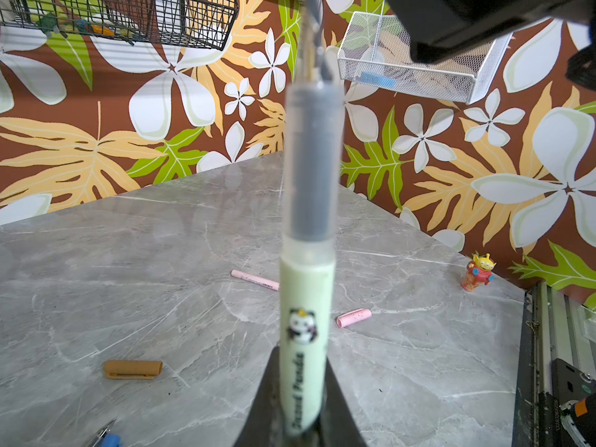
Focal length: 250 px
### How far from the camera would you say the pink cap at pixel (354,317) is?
38.0 cm

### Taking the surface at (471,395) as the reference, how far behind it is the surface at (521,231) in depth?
20.1 cm

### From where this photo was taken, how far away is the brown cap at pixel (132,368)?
27.6 cm

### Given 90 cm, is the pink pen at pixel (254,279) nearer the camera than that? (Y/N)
Y

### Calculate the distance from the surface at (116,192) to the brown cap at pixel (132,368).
37.0 cm

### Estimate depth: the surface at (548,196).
48.6 cm

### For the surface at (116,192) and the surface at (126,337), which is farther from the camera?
the surface at (116,192)

